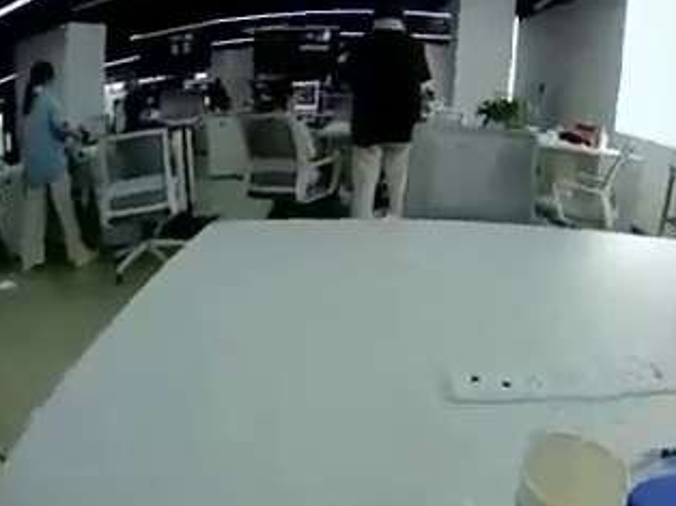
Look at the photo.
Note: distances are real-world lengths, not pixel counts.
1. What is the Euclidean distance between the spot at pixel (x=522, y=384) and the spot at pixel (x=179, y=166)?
3.097 metres
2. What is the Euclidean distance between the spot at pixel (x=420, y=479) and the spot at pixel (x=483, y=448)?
0.066 metres
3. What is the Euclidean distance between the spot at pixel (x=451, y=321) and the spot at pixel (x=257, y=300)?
0.270 metres
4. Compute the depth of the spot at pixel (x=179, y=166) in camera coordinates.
3.111 metres
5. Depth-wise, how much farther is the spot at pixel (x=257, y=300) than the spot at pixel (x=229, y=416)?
0.233 metres
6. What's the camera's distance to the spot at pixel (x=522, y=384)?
0.426 metres
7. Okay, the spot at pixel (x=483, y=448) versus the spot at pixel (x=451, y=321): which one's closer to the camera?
the spot at pixel (x=483, y=448)
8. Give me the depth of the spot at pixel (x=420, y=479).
0.320 metres
